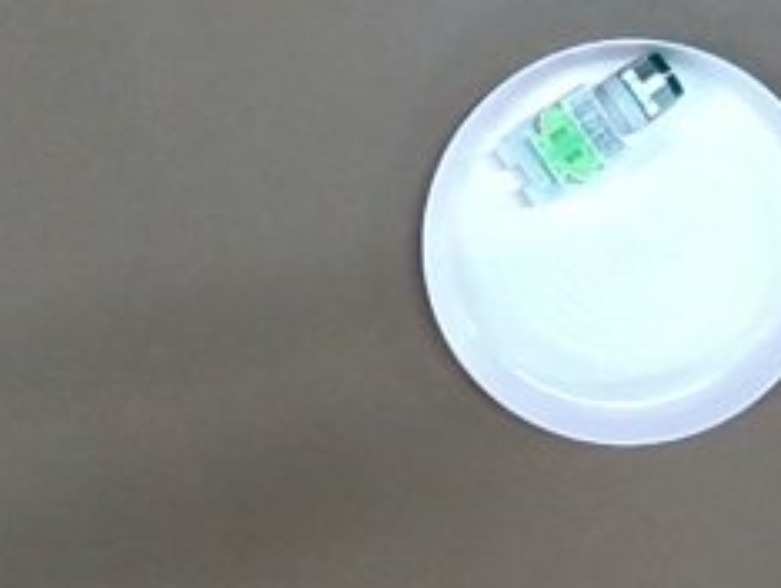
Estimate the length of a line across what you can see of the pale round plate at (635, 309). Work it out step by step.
Physical size ≈ 18.3 cm
Edge pixels: (629, 41), (629, 442)
Size in the image = 442 − 41 = 401 px
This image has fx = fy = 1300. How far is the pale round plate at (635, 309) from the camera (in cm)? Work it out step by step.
Distance = focal length × physical size ÷ size in the image = 1300 × 18.3 ÷ 401 = 59.3 cm
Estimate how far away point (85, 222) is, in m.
0.617
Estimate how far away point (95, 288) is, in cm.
62.1
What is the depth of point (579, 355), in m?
0.605
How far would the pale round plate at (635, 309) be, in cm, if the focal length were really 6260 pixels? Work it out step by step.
Distance = focal length × physical size ÷ size in the image = 6260 × 18.3 ÷ 401 = 285.7 cm
